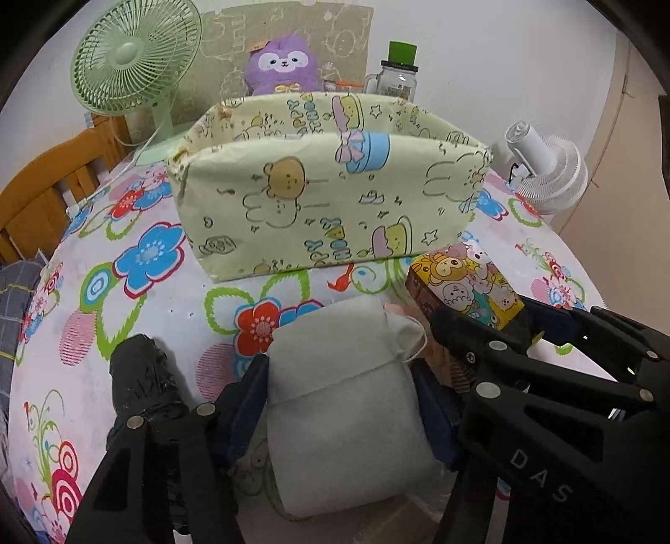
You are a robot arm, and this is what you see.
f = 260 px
### does the floral tablecloth near (138, 317) exceed 7.4 cm in distance from the camera
Yes or no?
yes

### Find the distance between the white drawstring pouch near (344, 397) and the camera. Measure in cm. Number only.
9.1

### Which one's nearer, the spot at (347, 121) or the spot at (180, 99)?
spot at (347, 121)

### I want to know how far the spot at (182, 194) is from the camera. Measure in cm. Number only.
10.4

### Between the spot at (523, 293) and the spot at (164, 430), what's closest to the camera?
spot at (164, 430)

### Is the gap between the camera and the spot at (390, 301) smaller than 9 cm? Yes or no?
no

